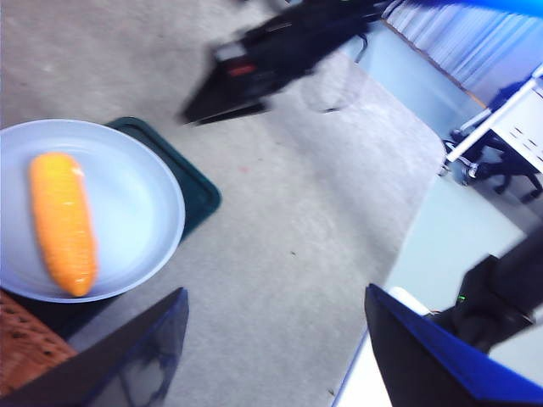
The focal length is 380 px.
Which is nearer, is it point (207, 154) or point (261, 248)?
point (261, 248)

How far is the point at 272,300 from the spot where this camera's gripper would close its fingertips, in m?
0.338

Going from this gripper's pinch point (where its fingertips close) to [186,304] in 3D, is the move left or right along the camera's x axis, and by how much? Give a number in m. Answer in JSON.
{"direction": "left", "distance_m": 0.030}

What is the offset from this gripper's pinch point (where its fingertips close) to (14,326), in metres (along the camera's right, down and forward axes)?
(-0.185, 0.056, 0.147)

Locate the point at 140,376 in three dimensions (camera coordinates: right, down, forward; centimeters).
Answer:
(-3.2, 4.0, 8.9)

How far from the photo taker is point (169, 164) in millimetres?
488

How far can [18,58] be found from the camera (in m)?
0.475

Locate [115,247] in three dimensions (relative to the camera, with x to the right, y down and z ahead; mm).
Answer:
(-166, 44, 397)

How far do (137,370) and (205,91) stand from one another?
0.301 meters

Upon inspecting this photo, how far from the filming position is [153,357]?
0.096 metres

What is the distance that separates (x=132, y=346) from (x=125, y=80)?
525 millimetres

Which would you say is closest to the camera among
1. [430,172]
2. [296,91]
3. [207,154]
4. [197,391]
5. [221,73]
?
[221,73]

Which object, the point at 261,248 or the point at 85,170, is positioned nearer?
the point at 85,170

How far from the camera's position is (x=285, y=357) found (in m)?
0.419

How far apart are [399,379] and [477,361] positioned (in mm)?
24

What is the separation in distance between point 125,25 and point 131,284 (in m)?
0.428

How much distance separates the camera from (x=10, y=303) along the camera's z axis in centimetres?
27.8

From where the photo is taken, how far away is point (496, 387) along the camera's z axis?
69 millimetres

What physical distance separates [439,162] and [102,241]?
2.226ft

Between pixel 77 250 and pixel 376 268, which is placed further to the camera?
pixel 376 268

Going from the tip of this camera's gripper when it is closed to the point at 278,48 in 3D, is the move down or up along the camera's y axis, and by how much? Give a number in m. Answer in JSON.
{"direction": "up", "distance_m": 0.164}

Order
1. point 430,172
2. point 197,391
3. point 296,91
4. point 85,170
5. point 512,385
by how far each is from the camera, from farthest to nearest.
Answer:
point 430,172 > point 296,91 > point 85,170 > point 197,391 > point 512,385

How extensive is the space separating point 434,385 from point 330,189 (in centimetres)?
53.4

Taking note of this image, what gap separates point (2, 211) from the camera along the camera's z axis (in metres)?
0.365

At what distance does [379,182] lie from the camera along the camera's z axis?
26.60 inches

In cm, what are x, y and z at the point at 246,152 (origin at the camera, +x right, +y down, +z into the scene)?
(-4.6, -7.7, 56.7)

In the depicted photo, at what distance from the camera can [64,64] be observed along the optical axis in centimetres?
50.2
